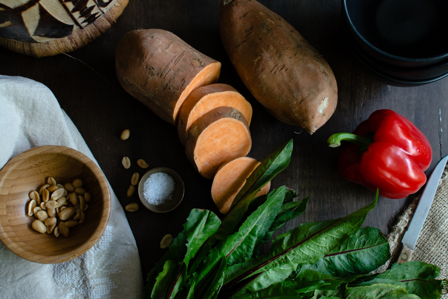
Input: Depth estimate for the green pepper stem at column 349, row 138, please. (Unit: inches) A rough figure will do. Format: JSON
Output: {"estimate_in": 20}
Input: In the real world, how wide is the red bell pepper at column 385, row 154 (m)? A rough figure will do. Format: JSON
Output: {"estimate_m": 0.09}
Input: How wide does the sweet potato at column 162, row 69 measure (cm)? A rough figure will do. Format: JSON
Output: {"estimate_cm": 8}
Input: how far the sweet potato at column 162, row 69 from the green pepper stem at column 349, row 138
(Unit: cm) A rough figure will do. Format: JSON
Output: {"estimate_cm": 21}
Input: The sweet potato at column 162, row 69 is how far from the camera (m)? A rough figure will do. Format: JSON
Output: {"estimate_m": 0.48}
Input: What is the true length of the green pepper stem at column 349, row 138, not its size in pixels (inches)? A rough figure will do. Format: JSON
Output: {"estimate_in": 2}
